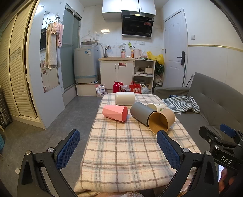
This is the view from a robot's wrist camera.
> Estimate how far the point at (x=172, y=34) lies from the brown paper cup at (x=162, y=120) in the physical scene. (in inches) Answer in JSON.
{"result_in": 81.7}
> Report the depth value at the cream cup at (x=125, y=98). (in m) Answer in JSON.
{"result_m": 0.493}
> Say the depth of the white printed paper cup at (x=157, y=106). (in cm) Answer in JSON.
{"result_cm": 37.8}
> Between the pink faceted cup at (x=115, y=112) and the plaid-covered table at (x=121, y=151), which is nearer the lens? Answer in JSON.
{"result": "plaid-covered table"}
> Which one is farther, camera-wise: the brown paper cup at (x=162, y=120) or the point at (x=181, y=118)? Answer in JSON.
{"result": "point at (x=181, y=118)"}
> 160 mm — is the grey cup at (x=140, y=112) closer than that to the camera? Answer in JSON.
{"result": false}
